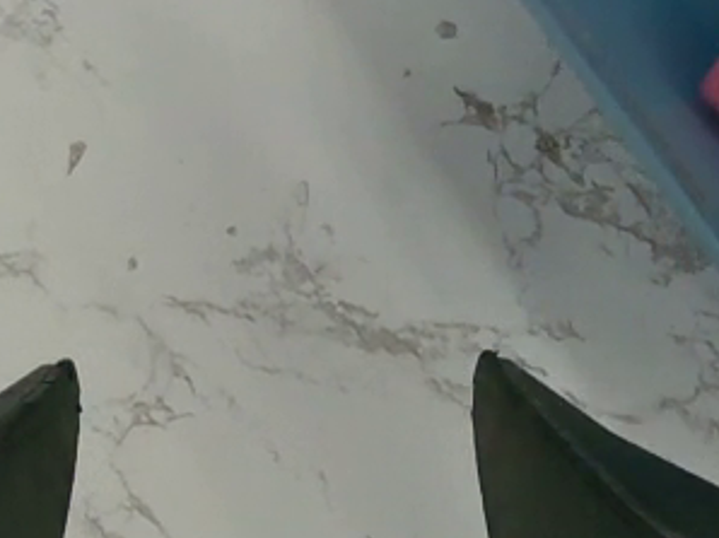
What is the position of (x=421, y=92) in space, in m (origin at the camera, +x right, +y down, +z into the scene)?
(0.014, -0.040, 0.217)

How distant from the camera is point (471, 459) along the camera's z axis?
22.5 cm

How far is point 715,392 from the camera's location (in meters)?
0.195

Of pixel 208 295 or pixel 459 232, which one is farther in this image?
pixel 208 295

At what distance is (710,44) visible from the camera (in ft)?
0.568

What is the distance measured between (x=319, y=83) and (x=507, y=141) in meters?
0.051

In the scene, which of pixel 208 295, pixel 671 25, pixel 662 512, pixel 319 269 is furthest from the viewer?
pixel 208 295

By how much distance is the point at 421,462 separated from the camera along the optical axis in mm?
233

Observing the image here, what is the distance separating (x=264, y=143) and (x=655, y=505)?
16.9cm

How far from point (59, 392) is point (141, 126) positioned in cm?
14.4

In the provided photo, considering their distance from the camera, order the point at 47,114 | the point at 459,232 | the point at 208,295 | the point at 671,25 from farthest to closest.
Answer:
1. the point at 47,114
2. the point at 208,295
3. the point at 459,232
4. the point at 671,25

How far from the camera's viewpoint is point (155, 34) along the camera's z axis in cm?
25.6

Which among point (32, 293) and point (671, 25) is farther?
point (32, 293)

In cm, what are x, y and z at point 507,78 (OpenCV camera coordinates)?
(3.2, -4.1, 20.6)

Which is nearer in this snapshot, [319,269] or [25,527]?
[25,527]

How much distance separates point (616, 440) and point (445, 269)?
11.3cm

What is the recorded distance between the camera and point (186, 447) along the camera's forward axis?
0.899 feet

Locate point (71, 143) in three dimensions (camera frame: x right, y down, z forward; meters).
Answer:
(-0.087, -0.038, 0.279)

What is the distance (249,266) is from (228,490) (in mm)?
66

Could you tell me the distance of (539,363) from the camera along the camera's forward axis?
8.37 inches

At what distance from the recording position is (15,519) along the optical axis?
4.42 inches

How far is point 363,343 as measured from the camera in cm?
23.6

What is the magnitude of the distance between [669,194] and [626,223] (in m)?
0.076
